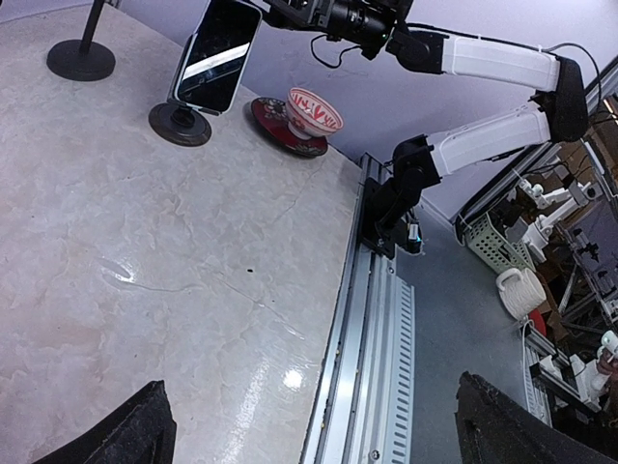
Can you tell me which is farther away, the phone at x=214, y=58 or point x=55, y=424? Answer in a sentence.
=> The phone at x=214, y=58 is more distant.
Can you tell me which is farther away, point x=48, y=407 or point x=337, y=242? Answer in a sentence.
=> Point x=337, y=242 is more distant.
Can you tell me which is farther away, point x=178, y=324 or point x=341, y=62? Answer in a sentence.
=> Point x=341, y=62 is more distant.
